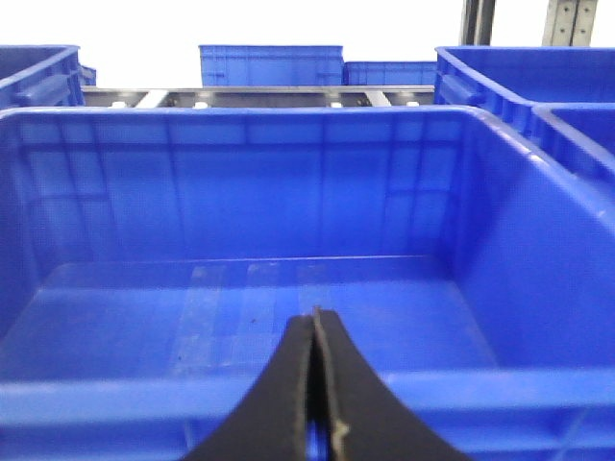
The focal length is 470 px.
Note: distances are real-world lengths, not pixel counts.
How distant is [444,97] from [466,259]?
0.275 m

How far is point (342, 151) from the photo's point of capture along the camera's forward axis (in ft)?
1.382

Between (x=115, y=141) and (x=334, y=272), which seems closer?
(x=115, y=141)

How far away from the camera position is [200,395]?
0.149 metres

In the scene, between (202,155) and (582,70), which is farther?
(582,70)

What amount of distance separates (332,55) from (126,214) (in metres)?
0.816

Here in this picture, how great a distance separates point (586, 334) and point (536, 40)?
1.026m

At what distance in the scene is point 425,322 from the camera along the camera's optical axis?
40.3 centimetres

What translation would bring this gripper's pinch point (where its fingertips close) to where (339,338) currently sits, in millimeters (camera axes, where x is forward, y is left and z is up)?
(-19, -5, 7)

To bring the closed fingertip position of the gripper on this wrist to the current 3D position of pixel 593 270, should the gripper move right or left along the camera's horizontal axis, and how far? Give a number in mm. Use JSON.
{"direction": "right", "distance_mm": 151}

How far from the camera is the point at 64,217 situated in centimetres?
44.6

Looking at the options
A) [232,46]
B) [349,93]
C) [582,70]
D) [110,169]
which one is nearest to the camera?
[110,169]

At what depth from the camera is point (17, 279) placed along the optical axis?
0.404 m

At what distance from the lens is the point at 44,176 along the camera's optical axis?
0.424 m

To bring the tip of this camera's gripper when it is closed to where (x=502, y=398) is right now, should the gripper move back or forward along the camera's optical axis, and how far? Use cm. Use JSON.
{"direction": "forward", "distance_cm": 3.1}

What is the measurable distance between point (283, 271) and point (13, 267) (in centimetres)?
23.1

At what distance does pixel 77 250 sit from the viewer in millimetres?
463

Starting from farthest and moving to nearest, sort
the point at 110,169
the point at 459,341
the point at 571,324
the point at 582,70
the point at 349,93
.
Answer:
1. the point at 349,93
2. the point at 582,70
3. the point at 110,169
4. the point at 459,341
5. the point at 571,324

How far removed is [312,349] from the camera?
0.314 ft

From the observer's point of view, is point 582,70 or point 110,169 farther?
point 582,70

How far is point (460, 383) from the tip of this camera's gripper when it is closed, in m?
0.063

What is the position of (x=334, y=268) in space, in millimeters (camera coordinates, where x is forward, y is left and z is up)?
(464, -23, -47)

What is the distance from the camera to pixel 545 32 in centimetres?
100.4

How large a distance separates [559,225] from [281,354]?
0.817 ft

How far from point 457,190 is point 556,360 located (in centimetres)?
18.2

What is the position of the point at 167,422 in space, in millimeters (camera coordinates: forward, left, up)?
(146, 44, -62)

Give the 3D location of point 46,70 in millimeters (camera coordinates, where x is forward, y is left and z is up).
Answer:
(556, 310, 176)
